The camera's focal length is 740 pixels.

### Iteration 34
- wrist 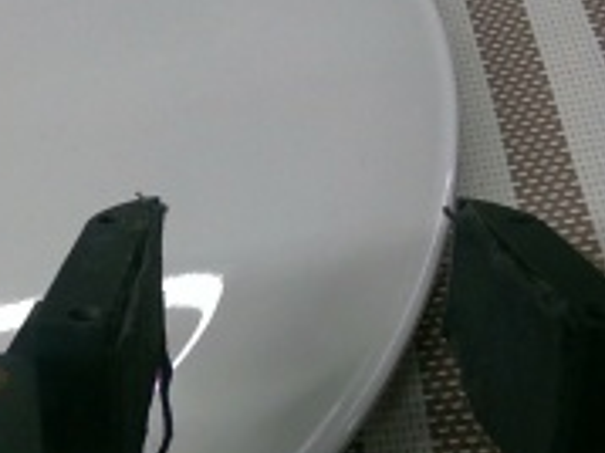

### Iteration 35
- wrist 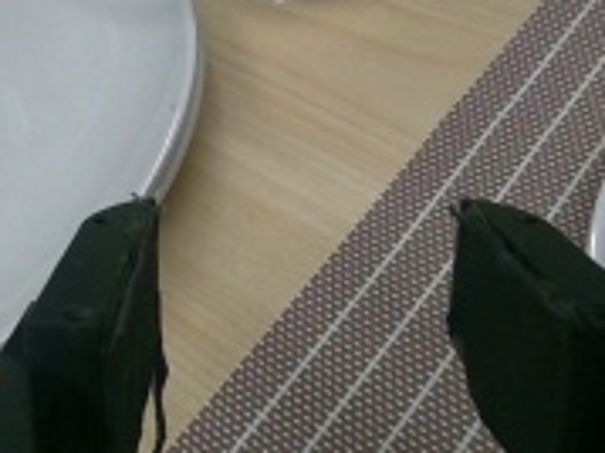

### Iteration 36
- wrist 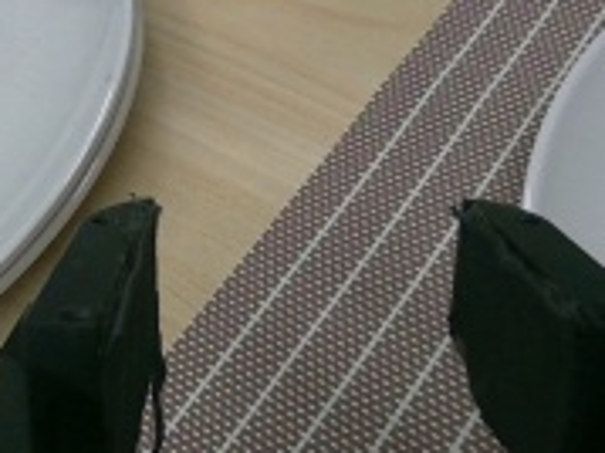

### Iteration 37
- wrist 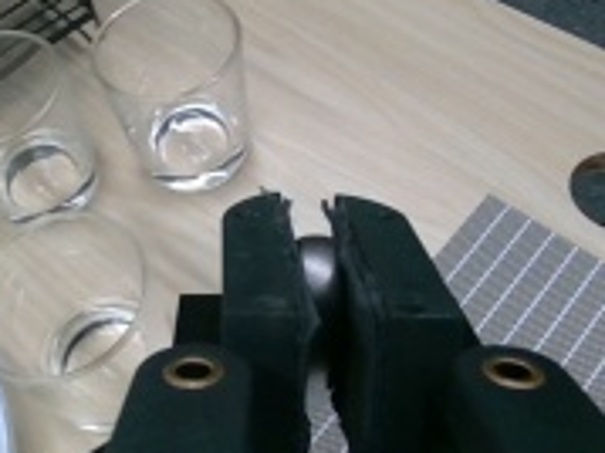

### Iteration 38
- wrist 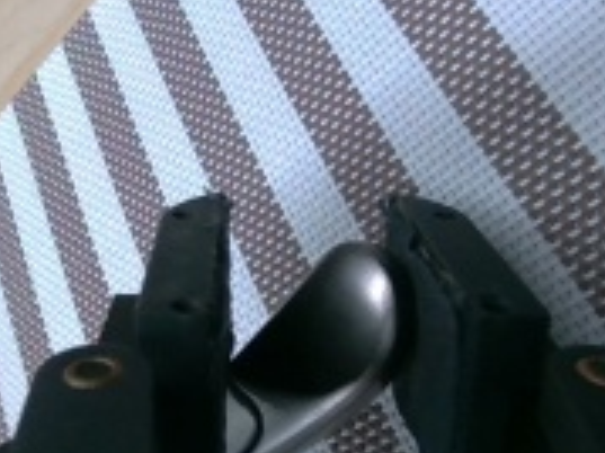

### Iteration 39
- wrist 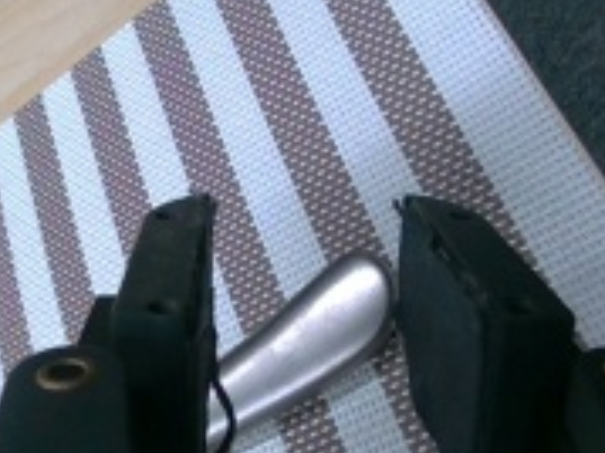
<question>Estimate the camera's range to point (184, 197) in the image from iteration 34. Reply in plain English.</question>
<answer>It's 15.6cm away.</answer>
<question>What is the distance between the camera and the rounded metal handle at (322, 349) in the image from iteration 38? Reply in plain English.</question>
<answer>Depth: 9.0cm.</answer>
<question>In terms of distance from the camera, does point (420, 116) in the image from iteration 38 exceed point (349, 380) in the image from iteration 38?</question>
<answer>yep</answer>
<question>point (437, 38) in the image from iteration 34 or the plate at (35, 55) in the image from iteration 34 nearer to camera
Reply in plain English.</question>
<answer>Pretty sure it's point (437, 38) in the image from iteration 34.</answer>
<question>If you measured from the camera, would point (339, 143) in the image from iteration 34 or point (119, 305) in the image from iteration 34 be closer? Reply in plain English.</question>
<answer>Point (119, 305) in the image from iteration 34, I think.</answer>
